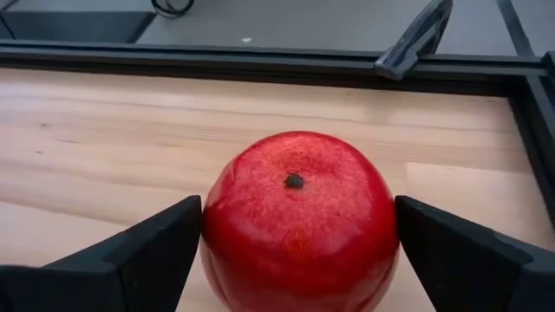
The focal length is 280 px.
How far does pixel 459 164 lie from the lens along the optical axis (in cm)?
17.1

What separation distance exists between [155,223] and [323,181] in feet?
0.173

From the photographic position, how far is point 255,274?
8.4cm

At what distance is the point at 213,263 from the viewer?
0.307 ft

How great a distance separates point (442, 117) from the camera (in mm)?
192

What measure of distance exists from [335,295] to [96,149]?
19.9 centimetres

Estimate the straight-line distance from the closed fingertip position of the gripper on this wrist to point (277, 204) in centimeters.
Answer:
2.3

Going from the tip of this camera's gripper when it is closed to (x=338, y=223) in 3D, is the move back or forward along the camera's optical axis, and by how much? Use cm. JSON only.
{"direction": "back", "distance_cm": 2.4}

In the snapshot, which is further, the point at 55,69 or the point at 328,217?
the point at 55,69

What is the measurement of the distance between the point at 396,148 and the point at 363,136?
0.022 m

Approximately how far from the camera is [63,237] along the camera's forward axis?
0.169 m

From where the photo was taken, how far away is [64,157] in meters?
0.205

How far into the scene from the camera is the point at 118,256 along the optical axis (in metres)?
0.061

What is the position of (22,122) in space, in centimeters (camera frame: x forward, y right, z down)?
(23.0, -21.0, -2.9)

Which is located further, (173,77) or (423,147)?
(173,77)

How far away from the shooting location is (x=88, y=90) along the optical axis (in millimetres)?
246

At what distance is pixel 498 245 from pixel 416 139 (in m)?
0.130

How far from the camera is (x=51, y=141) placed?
215mm

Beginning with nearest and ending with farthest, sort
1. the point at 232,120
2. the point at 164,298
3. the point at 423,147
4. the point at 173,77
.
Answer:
1. the point at 164,298
2. the point at 423,147
3. the point at 232,120
4. the point at 173,77

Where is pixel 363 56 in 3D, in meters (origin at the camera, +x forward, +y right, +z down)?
(0.208, 0.065, -0.075)

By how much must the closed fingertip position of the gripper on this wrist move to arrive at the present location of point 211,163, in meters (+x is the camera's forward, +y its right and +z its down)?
(0.080, -0.054, -0.015)

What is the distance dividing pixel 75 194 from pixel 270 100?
150 mm

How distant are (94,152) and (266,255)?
0.182 meters

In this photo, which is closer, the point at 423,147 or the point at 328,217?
the point at 328,217

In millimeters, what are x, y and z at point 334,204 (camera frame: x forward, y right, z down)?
(89, 18, 15)

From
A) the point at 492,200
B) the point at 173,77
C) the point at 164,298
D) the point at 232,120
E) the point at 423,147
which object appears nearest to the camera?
the point at 164,298

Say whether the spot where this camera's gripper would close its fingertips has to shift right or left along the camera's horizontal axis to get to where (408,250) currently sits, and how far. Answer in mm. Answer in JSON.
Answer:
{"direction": "right", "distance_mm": 35}
